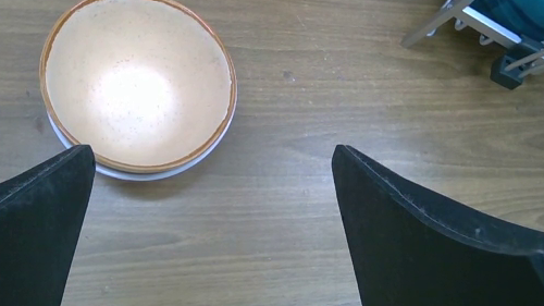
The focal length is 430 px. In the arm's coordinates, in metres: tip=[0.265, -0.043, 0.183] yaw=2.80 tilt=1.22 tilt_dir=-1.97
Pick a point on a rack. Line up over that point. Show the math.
Rack: pixel (528, 58)
Where the gripper would land: (184, 206)
Gap right in the image ≈ 0.227 m
Gap up in the image ≈ 0.093 m
Image right, in the arm's axes = (cos(yaw), sin(yaw)) = (cos(2.80), sin(2.80)) = (-0.942, 0.335)
Image up, in the arm's axes = (-sin(yaw), cos(yaw)) = (-0.335, -0.942)
Move = gap right × image right + gap up × image up = 0.227 × (-0.942, 0.335) + 0.093 × (-0.335, -0.942) = (-0.245, -0.012) m
Target = tip + move = (0.265, -0.043) + (-0.245, -0.012) = (0.020, -0.055) m
Distance to move = √((-0.245)² + (-0.012)²) = 0.245 m
Lined up to begin with (within 0.02 m)? 0.245 ≥ 0.02, so no
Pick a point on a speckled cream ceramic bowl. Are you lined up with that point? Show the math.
Speckled cream ceramic bowl: pixel (138, 83)
Where the gripper would land: (184, 206)
Gap right in the image ≈ -0.037 m
Gap up in the image ≈ 0.080 m
Image right, in the arm's axes = (cos(yaw), sin(yaw)) = (cos(2.80), sin(2.80)) = (-0.942, 0.335)
Image up, in the arm's axes = (-sin(yaw), cos(yaw)) = (-0.335, -0.942)
Move = gap right × image right + gap up × image up = -0.037 × (-0.942, 0.335) + 0.080 × (-0.335, -0.942) = (0.008, -0.088) m
Target = tip + move = (0.265, -0.043) + (0.008, -0.088) = (0.273, -0.131) m
Distance to move = √(0.008² + (-0.088)²) = 0.088 m
Lined up (within 0.02 m)? 0.088 ≥ 0.02, so no
